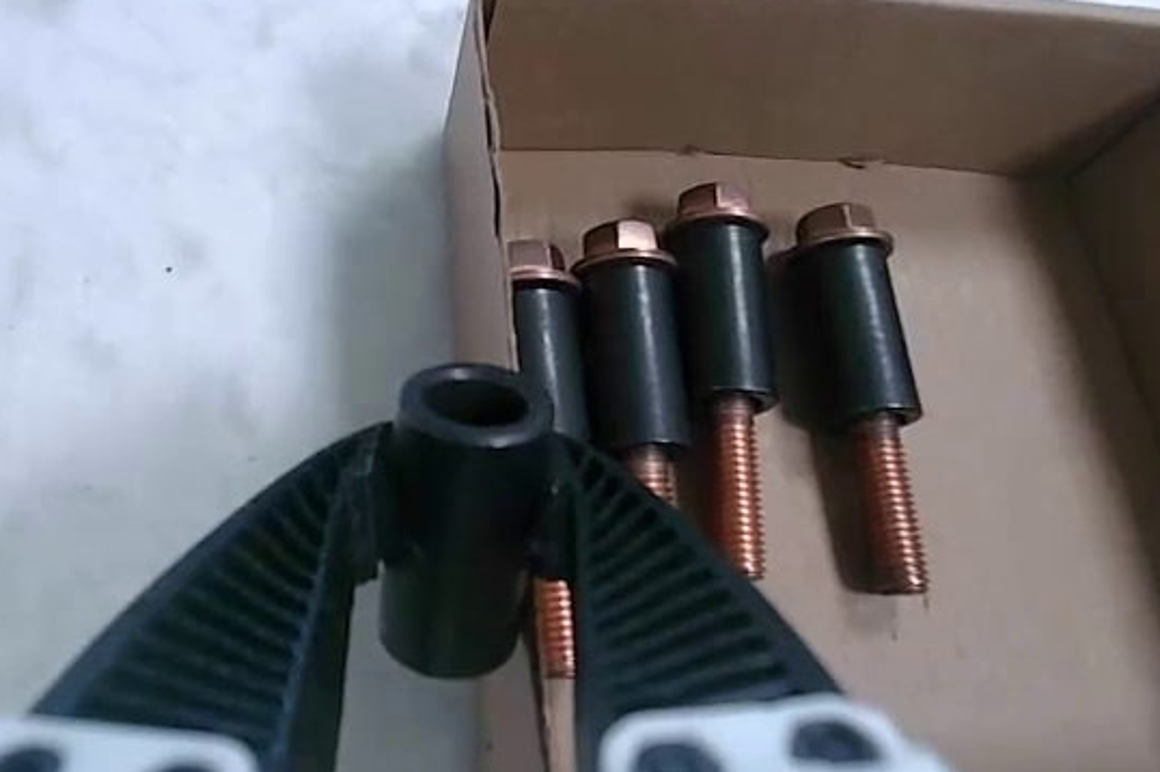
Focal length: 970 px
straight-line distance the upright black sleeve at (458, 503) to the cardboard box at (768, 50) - 5 inches
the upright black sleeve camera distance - 5 inches
